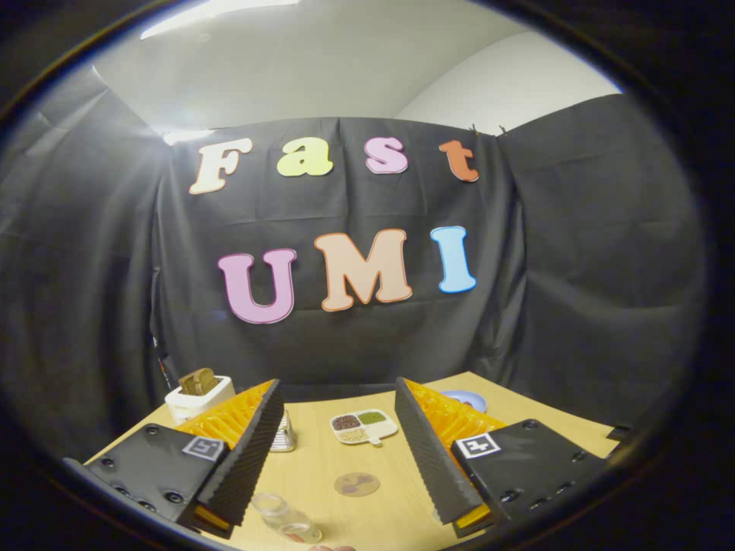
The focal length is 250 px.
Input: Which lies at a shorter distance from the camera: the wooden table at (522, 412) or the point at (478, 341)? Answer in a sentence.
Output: From the camera's viewpoint, the closer of the wooden table at (522, 412) and the point at (478, 341) is the wooden table at (522, 412).
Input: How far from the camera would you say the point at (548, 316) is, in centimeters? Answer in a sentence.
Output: Seen from the camera, the point at (548, 316) lies at a depth of 95.3 centimeters.
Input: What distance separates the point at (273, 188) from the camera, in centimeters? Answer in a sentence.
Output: Measured from the camera, the point at (273, 188) is 89.4 centimeters away.
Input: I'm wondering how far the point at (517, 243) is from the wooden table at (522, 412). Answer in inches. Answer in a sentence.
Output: The actual distance between the wooden table at (522, 412) and the point at (517, 243) is close to 37.9 inches.
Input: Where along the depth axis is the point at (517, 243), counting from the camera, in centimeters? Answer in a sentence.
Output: Relative to the camera, the point at (517, 243) sits at a depth of 113.3 centimeters.
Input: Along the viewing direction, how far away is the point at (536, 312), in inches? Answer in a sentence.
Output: The depth of the point at (536, 312) is 40.2 inches.
